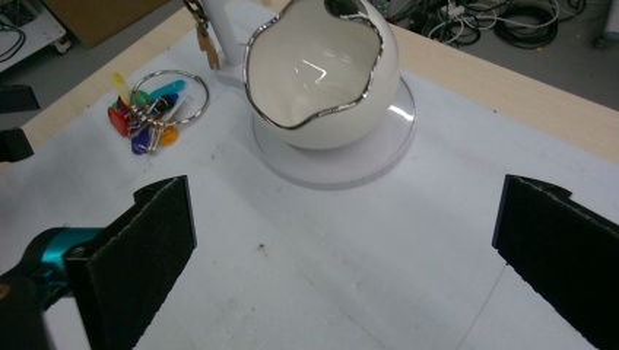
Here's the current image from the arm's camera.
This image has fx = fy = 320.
the depth at pixel [362, 286] in centimeters? Just the number. 25.2
the depth at pixel [218, 19] in centimeters? Just the number. 32.7
the depth at pixel [456, 172] in centimeters? Just the number. 28.7
the depth at pixel [118, 32] in centimeters? Just the number. 159.8
